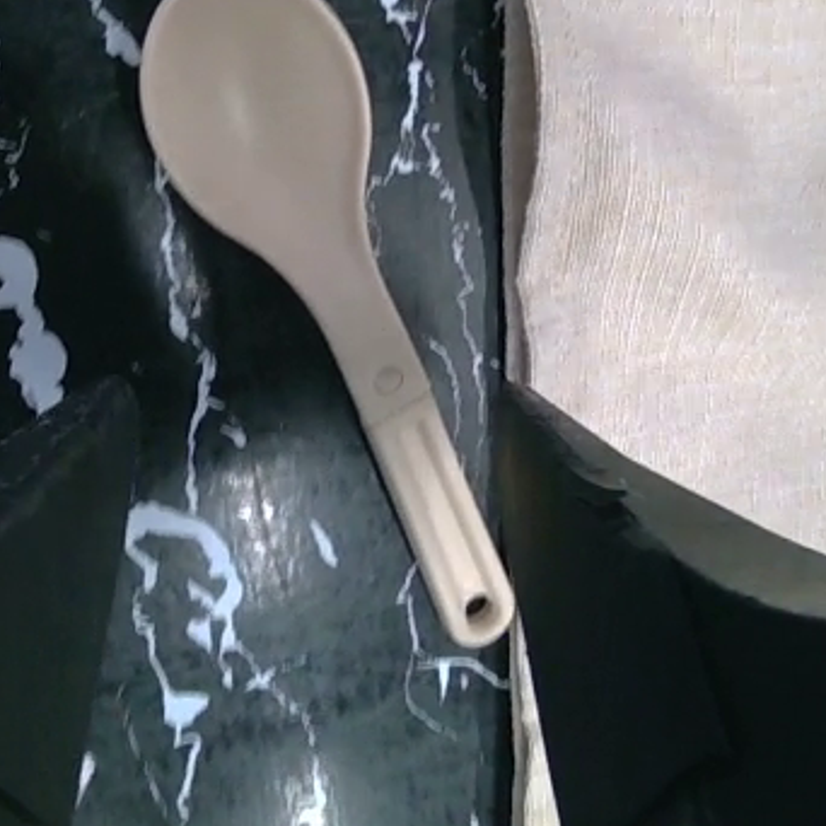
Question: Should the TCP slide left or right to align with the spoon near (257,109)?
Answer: Left

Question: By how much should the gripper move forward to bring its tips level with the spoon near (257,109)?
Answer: 1.4 in

